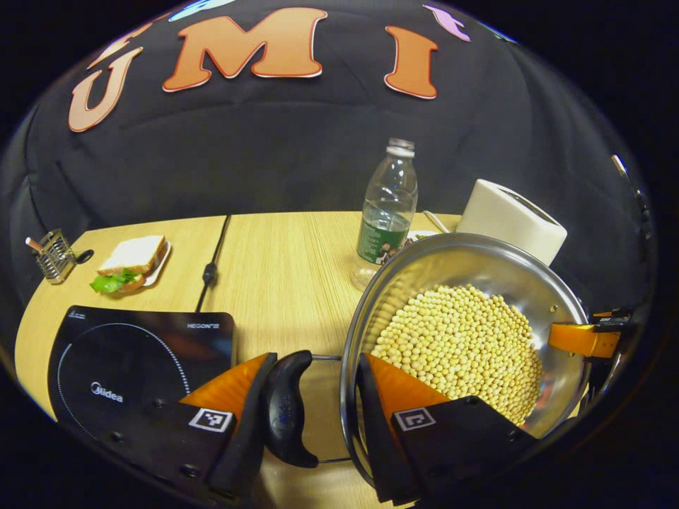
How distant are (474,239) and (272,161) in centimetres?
39.0

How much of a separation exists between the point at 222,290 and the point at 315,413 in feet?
0.743

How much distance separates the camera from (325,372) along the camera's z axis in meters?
0.217

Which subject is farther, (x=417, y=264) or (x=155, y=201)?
(x=155, y=201)

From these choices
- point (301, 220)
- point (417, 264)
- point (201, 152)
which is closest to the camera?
point (417, 264)

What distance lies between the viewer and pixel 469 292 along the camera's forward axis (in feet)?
0.749

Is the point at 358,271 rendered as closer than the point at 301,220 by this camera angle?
Yes

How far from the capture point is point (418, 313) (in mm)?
206

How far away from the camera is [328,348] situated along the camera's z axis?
244mm

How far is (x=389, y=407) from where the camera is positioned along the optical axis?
7.4 cm

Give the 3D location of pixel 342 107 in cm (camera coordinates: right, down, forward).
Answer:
(1.8, -32.6, 34.7)

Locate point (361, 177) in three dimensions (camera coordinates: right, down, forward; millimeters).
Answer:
(54, -200, 487)

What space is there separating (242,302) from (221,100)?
0.407 m

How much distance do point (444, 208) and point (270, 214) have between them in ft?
1.667

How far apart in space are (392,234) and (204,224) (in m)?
0.397

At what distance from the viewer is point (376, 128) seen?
0.400 meters

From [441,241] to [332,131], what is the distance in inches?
13.42

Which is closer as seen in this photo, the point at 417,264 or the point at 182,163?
the point at 417,264

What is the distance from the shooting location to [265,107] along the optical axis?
1.017ft

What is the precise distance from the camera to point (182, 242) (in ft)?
1.191

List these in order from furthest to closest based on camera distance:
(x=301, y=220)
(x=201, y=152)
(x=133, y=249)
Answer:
(x=301, y=220)
(x=201, y=152)
(x=133, y=249)

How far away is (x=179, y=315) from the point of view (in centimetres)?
18.4

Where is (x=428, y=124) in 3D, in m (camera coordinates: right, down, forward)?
(0.222, -0.342, 0.409)
